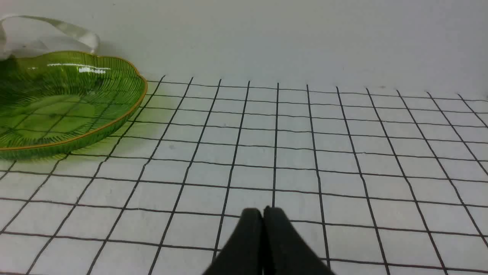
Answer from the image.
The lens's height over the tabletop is twenty-four centimetres.
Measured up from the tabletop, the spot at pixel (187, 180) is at zero centimetres.
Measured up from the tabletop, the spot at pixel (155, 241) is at zero centimetres.
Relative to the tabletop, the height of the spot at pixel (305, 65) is three centimetres.
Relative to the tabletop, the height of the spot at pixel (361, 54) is five centimetres.
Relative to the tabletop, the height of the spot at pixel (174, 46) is five centimetres.
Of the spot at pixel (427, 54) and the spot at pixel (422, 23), the spot at pixel (427, 54) is lower.
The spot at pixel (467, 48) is seven centimetres above the tabletop.
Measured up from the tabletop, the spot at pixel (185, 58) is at three centimetres.
